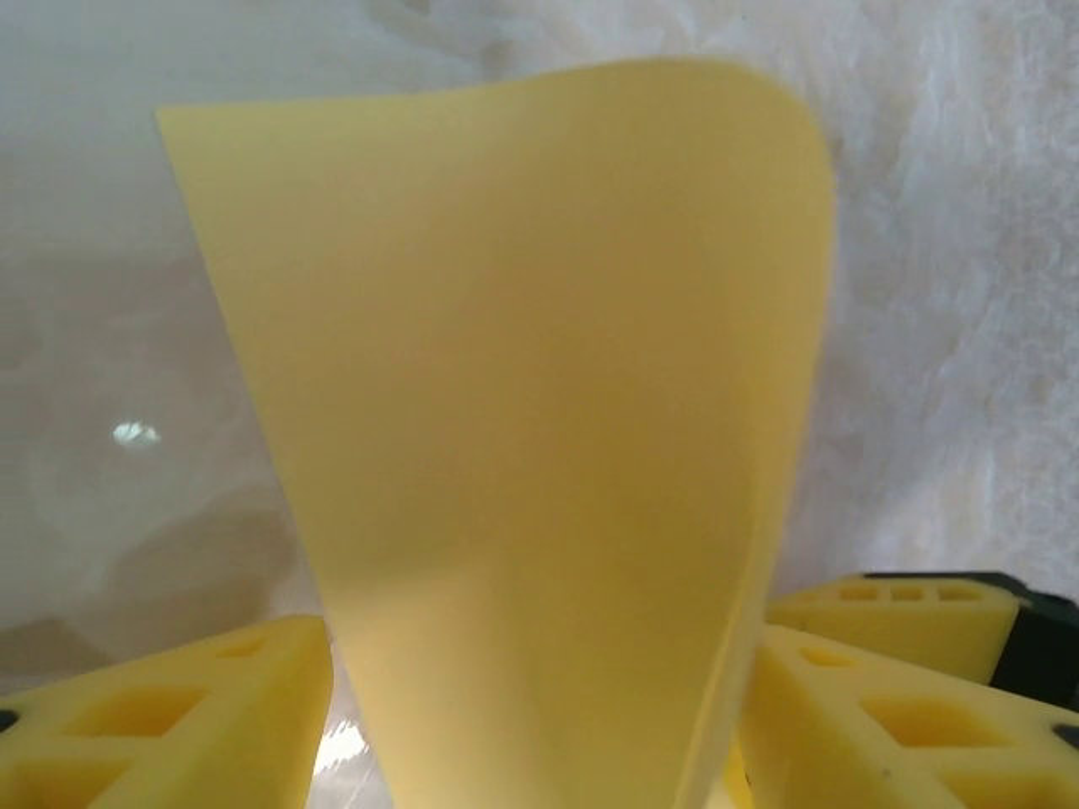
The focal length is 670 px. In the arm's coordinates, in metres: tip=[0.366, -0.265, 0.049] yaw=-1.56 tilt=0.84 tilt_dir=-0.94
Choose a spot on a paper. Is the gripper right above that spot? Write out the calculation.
Paper: pixel (523, 307)
Spot straight below the gripper: (413, 601)
Error right in the picture ≈ 0.024 m
Error up in the picture ≈ 0.055 m
Picture right, in the arm's axes = (cos(yaw), sin(yaw)) = (cos(-1.56), sin(-1.56)) = (0.011, -1.000)
Picture up, in the arm's axes = (-sin(yaw), cos(yaw)) = (1.000, 0.011)
Move = error right × picture right + error up × picture up = 0.024 × (0.011, -1.000) + 0.055 × (1.000, 0.011) = (0.055, -0.023) m
Goal = tip + move = (0.366, -0.265) + (0.055, -0.023) = (0.421, -0.288) m
Length of the move = √(0.055² + (-0.023)²) = 0.060 m
Lined up (within 0.02 m)? 0.060 ≥ 0.02, so no
